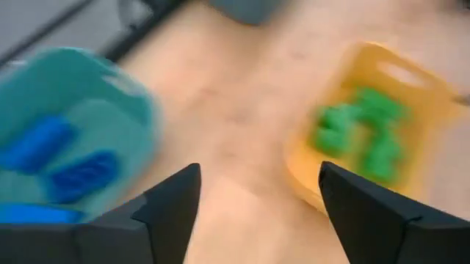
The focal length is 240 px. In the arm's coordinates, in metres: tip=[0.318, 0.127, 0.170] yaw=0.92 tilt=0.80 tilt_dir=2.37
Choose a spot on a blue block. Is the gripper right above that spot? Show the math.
Blue block: pixel (26, 155)
Where the gripper would land: (228, 218)
Error right in the image ≈ -0.210 m
Error up in the image ≈ 0.055 m
Image right, in the arm's axes = (cos(yaw), sin(yaw)) = (cos(0.92), sin(0.92)) = (0.606, 0.796)
Image up, in the arm's axes = (-sin(yaw), cos(yaw)) = (-0.796, 0.606)
Move = error right * image right + error up * image up = -0.210 * (0.606, 0.796) + 0.055 * (-0.796, 0.606) = (-0.171, -0.134) m
New position = tip + move = (0.318, 0.127) + (-0.171, -0.134) = (0.147, -0.007) m
Length of the move = sqrt((-0.171)^2 + (-0.134)^2) = 0.217 m
Lined up (within 0.02 m)? 0.217 >= 0.02, so no
